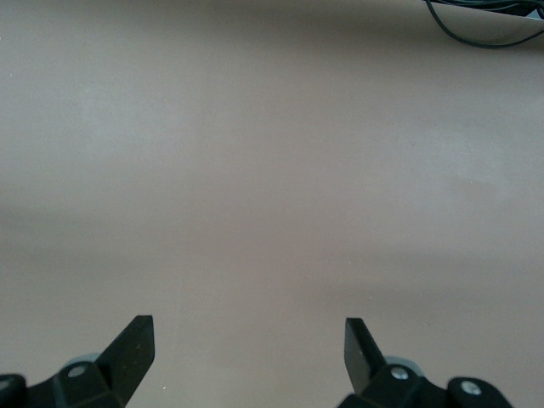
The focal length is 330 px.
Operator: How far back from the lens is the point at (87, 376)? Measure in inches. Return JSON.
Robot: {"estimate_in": 4.1}
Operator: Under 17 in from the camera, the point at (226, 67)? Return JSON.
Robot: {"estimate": false}
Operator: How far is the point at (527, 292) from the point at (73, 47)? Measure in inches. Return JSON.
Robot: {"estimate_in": 36.6}
